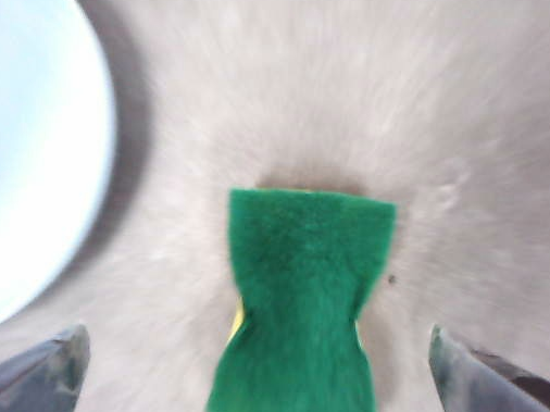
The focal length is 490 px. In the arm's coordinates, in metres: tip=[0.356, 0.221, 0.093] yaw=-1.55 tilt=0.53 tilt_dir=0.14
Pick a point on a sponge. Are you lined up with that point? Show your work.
Sponge: at (310, 250)
Going straight down, the gripper lands at: (273, 330)
Gap right in the image ≈ 0.016 m
Gap up in the image ≈ 0.031 m
Image right, in the arm's axes = (cos(yaw), sin(yaw)) = (cos(-1.55), sin(-1.55)) = (0.021, -1.000)
Image up, in the arm's axes = (-sin(yaw), cos(yaw)) = (1.000, 0.021)
Move = gap right × image right + gap up × image up = 0.016 × (0.021, -1.000) + 0.031 × (1.000, 0.021) = (0.031, -0.015) m
New position = tip + move = (0.356, 0.221) + (0.031, -0.015) = (0.387, 0.206) m
Distance to move = √(0.031² + (-0.015)²) = 0.034 m
Lined up (within 0.02 m)? 0.034 ≥ 0.02, so no
